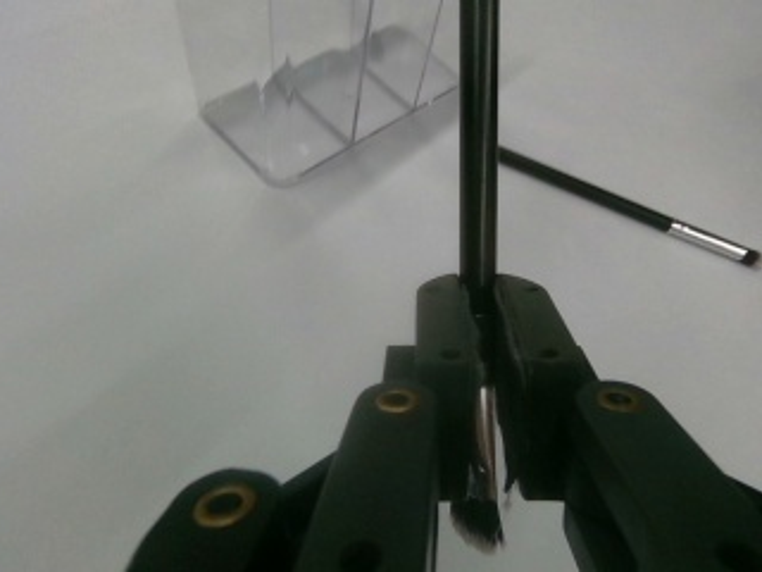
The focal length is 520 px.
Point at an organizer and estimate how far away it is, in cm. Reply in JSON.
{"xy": [303, 86], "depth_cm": 18.5}
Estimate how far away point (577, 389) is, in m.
0.07
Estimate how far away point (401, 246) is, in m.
0.22
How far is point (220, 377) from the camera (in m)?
0.18
